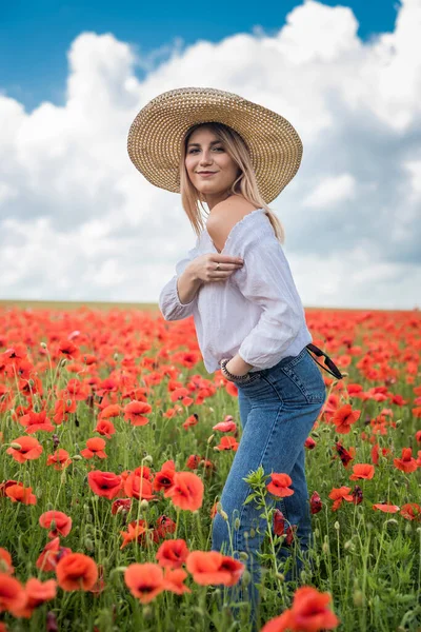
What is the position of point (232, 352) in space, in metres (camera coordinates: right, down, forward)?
(0.08, 0.14, 2.33)

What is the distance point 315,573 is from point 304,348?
94 centimetres

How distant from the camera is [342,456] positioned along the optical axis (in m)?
2.85

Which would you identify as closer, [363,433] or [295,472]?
[295,472]

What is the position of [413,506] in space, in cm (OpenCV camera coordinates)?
(92, 86, 270)

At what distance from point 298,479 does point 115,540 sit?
0.85 meters

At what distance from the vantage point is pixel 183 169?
8.66 ft

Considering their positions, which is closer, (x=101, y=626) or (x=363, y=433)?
(x=101, y=626)

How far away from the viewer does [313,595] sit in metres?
1.23

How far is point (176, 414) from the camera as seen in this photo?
4.51 meters

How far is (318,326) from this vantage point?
7.48 m

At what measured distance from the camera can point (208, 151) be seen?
8.24 ft

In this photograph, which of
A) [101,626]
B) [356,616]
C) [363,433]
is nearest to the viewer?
[101,626]

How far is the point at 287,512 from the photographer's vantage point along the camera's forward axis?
8.77 ft

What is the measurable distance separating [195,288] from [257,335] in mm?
413

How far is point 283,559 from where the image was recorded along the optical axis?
2729 millimetres

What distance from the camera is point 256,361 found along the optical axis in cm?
212

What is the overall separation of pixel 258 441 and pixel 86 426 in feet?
6.51

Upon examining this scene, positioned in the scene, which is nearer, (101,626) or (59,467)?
(101,626)

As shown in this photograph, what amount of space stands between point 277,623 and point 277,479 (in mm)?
836

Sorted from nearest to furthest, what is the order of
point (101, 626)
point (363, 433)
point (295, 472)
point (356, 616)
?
point (101, 626) < point (356, 616) < point (295, 472) < point (363, 433)

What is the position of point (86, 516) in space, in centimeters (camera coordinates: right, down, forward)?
(-49, 79, 235)

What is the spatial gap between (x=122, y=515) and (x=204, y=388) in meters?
1.72
